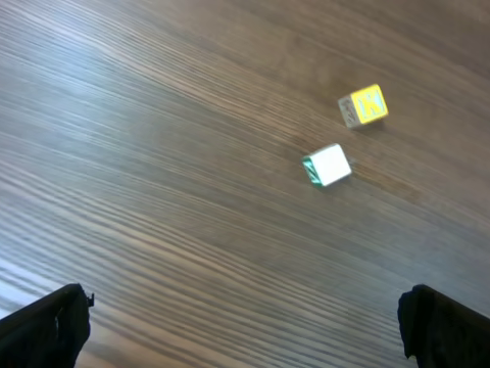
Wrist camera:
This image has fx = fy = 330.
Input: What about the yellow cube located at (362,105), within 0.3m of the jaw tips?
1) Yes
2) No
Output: 1
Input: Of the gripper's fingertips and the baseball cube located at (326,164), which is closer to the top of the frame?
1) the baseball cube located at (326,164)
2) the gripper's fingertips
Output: 1
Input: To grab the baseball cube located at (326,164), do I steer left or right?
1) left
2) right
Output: 2
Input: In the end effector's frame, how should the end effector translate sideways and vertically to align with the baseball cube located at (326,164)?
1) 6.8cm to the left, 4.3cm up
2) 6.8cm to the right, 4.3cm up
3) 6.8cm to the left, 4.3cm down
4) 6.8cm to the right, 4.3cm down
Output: 4
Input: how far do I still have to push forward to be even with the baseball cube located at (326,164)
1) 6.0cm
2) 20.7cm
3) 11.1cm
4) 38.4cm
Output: 2
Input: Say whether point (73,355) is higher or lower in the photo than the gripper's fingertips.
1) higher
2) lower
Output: 2
